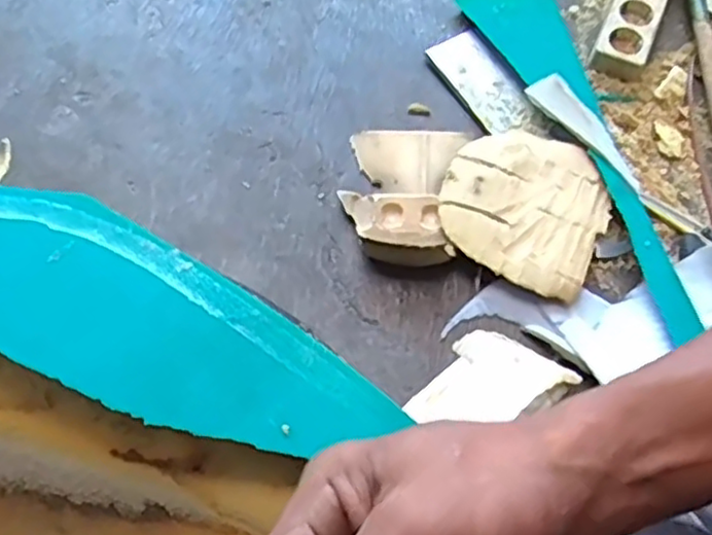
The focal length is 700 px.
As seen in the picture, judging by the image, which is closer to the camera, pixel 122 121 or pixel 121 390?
pixel 121 390

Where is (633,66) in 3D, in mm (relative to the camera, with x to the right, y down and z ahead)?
(297, -216, 754)

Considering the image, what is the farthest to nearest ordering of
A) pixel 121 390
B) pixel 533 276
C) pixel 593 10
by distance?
pixel 593 10
pixel 533 276
pixel 121 390

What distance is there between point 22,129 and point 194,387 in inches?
21.05

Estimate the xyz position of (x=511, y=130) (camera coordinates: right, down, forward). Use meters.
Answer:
(0.165, -0.145, 0.744)

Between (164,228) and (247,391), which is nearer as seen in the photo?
(247,391)

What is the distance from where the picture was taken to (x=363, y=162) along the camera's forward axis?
734mm

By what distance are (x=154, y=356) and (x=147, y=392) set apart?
0.02m

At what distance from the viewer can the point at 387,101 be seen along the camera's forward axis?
2.511ft

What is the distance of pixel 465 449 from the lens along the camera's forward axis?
0.743 feet

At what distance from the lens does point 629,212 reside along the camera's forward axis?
690mm

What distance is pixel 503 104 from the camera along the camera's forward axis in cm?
76.2

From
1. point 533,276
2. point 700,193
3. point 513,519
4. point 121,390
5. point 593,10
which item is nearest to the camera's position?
point 513,519

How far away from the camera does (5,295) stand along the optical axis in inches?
12.74

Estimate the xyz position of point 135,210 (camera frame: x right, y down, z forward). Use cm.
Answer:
(-22.0, -5.7, 70.2)

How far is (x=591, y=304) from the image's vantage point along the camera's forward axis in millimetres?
677

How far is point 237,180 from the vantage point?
2.372 feet

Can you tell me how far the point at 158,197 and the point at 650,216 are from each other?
1.624 ft

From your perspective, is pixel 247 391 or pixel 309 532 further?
pixel 247 391

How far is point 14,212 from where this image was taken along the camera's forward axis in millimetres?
353

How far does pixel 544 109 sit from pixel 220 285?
1.648 ft

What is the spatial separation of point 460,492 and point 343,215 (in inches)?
20.13

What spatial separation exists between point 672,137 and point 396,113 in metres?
0.29
